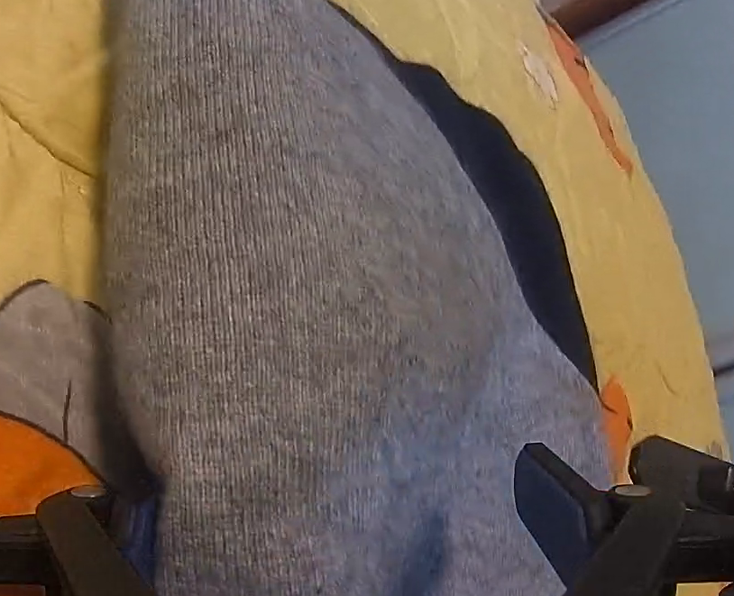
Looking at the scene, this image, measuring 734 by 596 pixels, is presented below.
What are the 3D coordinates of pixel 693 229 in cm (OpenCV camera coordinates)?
(56.9, -11.9, 107.9)

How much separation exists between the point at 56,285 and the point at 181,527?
0.201ft

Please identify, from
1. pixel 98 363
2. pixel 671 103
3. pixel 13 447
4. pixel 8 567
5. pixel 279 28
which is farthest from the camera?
pixel 671 103

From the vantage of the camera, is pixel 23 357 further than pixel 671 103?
No

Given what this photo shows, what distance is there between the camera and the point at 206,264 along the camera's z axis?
0.128m

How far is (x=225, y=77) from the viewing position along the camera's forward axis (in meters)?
0.147

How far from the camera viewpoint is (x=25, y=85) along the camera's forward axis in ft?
0.487

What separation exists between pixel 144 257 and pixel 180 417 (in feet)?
0.113

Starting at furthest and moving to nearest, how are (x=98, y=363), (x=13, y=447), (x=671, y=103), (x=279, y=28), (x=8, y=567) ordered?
(x=671, y=103), (x=279, y=28), (x=98, y=363), (x=13, y=447), (x=8, y=567)

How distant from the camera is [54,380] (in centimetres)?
12.6

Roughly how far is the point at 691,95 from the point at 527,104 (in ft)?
2.918

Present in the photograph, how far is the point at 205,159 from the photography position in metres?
0.137

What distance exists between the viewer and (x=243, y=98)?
14.6 centimetres

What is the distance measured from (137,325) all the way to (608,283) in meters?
0.396

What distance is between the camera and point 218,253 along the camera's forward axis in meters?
0.129

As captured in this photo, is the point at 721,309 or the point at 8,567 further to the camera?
the point at 721,309

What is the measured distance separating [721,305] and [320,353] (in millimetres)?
1054

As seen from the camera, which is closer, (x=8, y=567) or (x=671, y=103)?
(x=8, y=567)

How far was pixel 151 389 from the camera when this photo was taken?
0.117m

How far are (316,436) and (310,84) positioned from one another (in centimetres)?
8.8

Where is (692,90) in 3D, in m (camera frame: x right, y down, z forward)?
(0.629, -0.399, 1.156)

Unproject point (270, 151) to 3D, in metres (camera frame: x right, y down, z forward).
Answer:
(-0.021, -0.032, 0.143)

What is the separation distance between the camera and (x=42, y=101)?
0.151m
